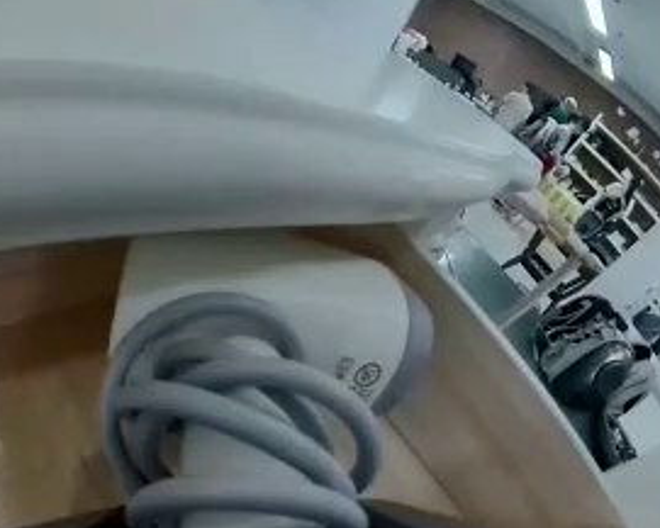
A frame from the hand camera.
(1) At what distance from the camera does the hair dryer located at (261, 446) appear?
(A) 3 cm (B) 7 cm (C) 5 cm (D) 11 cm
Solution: (B)
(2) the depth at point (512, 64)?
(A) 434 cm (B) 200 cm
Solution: (A)
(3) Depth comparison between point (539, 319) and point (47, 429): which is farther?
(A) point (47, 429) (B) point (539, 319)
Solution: (B)
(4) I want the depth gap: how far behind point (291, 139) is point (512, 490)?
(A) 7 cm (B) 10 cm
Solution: (B)
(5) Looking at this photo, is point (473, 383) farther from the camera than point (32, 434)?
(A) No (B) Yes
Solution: (B)
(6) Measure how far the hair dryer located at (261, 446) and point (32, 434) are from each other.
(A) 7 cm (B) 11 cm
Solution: (B)
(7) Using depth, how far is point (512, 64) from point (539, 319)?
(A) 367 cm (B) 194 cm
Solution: (A)
